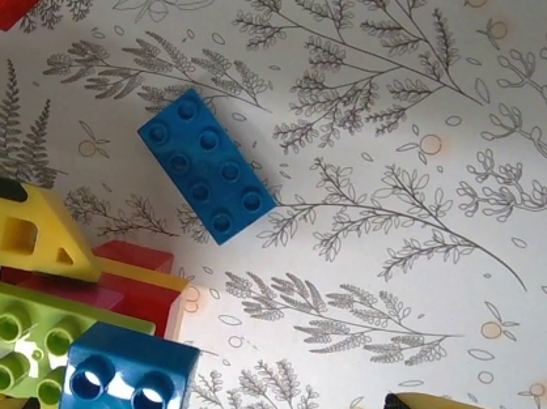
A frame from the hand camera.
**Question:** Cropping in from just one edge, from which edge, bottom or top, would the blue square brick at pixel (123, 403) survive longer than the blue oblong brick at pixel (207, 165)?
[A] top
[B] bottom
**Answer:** A

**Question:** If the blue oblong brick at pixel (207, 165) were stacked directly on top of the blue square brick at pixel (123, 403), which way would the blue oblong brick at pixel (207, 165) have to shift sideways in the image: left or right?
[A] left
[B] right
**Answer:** A

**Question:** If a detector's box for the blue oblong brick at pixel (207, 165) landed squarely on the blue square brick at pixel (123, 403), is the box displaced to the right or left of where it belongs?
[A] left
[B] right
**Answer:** A

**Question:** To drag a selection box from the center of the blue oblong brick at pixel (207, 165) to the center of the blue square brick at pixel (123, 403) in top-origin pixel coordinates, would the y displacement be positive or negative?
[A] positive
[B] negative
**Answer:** A

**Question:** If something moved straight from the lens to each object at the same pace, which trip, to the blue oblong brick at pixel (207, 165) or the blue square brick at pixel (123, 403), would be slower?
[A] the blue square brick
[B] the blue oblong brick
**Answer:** B

